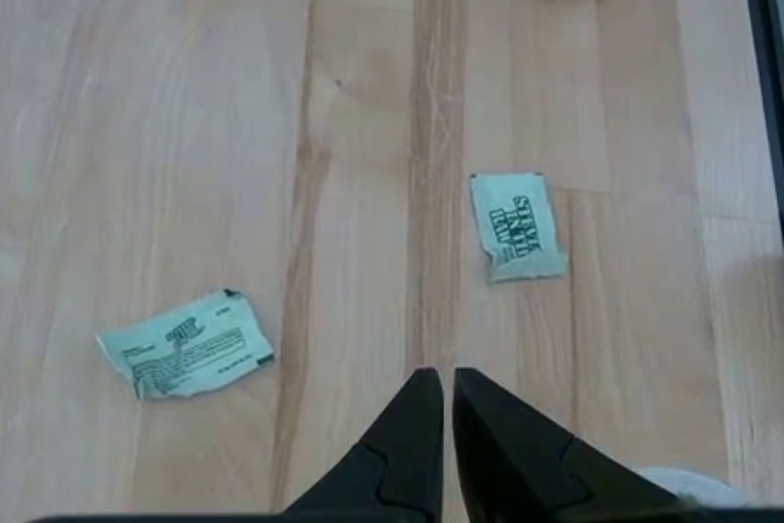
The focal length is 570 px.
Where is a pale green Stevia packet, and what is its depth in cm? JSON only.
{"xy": [509, 193], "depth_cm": 24.3}
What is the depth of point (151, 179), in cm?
21.8
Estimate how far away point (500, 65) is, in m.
0.261
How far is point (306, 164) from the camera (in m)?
0.231
